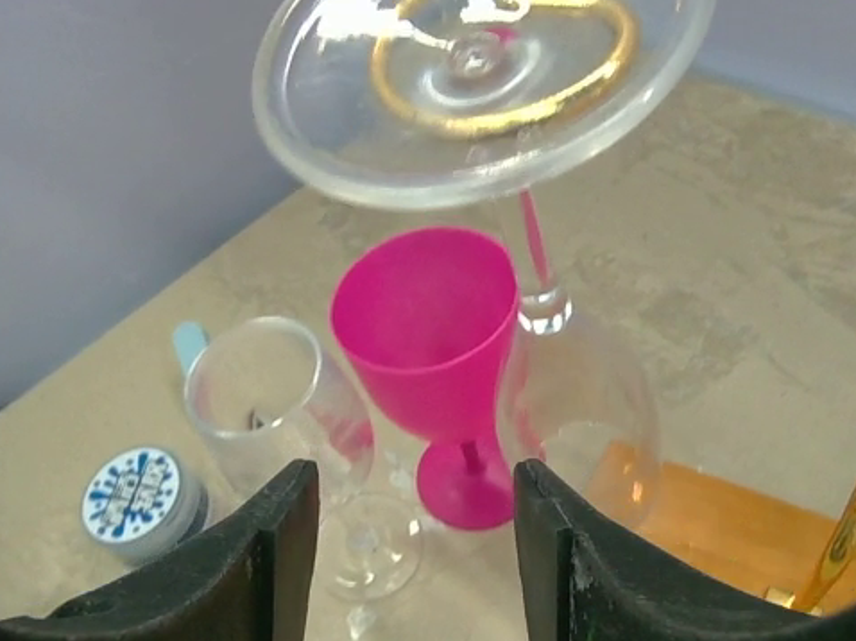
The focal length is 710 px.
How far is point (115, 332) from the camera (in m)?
0.57
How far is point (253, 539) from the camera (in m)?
0.10
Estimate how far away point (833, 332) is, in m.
0.44
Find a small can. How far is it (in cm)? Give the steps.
Pixel: (145, 505)
Endpoints: (91, 535), (190, 473)
Size in pixels = √((190 - 91)² + (535 - 473)²) = 117 px
Physical size ≈ 6.1 cm
Depth = focal length · physical size / size in pixels = 710 · 6.1 / 117 = 37.0 cm
